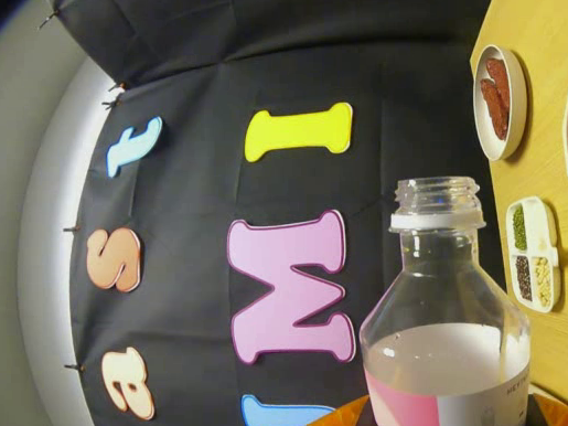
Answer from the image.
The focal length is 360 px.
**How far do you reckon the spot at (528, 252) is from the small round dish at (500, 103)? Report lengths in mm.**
Just about 306mm.

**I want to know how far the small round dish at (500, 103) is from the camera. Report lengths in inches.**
It's about 20.0in away.

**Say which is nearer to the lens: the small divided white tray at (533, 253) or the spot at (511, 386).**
the spot at (511, 386)

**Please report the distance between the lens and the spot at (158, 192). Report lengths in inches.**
It's roughly 44.9in from the lens.

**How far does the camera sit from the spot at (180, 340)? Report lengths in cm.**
About 90.0cm.

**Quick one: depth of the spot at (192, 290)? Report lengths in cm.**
93.4cm.

